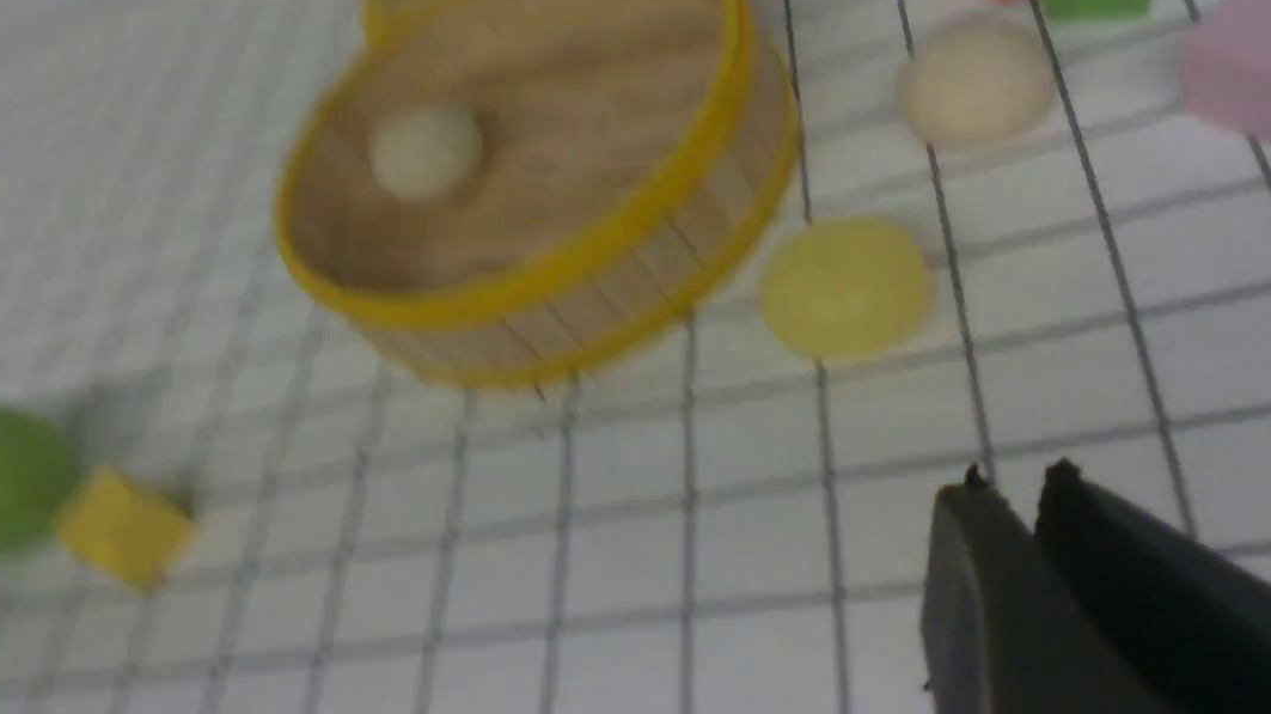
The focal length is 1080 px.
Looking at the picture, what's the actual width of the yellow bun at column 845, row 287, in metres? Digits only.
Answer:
0.057
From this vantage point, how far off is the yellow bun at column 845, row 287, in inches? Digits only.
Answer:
13.9
